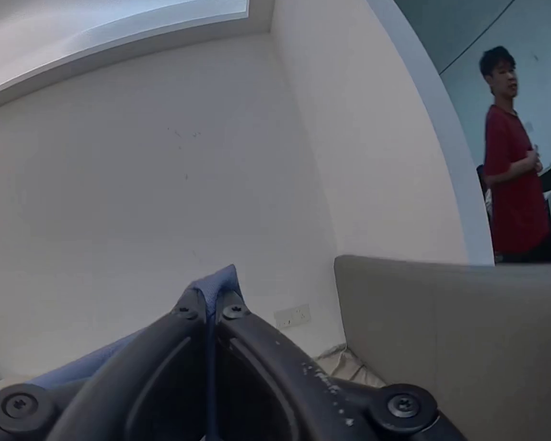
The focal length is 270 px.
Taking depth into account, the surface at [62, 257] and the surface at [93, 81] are 107.0 centimetres apart.
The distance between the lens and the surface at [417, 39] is 60.1 centimetres.
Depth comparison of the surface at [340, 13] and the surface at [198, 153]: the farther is the surface at [198, 153].
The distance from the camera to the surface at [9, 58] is 100.9 centimetres.
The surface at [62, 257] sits 113.2 centimetres from the camera.
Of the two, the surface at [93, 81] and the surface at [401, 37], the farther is the surface at [93, 81].
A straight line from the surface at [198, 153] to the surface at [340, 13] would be 92.8 centimetres long.
